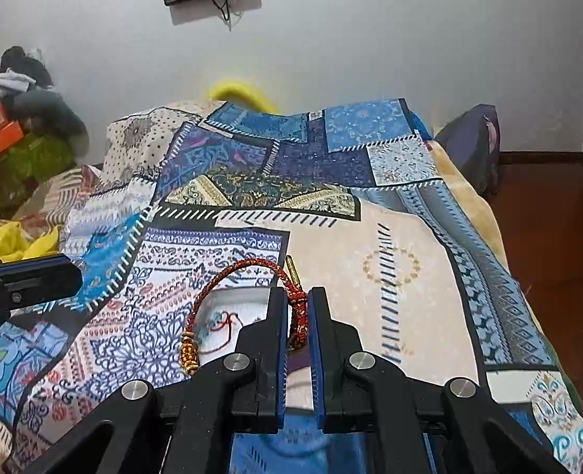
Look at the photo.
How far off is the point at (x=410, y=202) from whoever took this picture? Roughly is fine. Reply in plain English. The point at (x=410, y=202) sits about 49 centimetres away.
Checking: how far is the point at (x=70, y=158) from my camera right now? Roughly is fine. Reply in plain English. Close to 152 centimetres.
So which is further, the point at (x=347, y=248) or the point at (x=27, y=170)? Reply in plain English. The point at (x=27, y=170) is the more distant one.
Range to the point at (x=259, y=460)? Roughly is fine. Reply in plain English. Maybe 17 centimetres.
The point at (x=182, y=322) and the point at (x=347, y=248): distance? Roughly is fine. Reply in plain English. Roughly 17 centimetres in a straight line.
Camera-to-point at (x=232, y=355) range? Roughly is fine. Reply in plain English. The camera is 8 centimetres from the point at (x=232, y=355).
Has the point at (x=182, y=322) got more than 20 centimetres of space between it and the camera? yes
